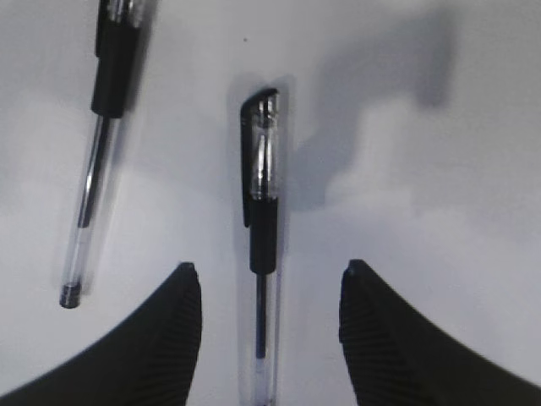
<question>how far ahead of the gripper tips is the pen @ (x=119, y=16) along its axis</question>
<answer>Approximately 37 mm</answer>
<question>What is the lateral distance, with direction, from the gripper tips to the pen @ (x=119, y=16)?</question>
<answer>44 mm to the left</answer>
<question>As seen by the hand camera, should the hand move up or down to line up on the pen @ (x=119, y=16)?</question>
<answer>Up</answer>
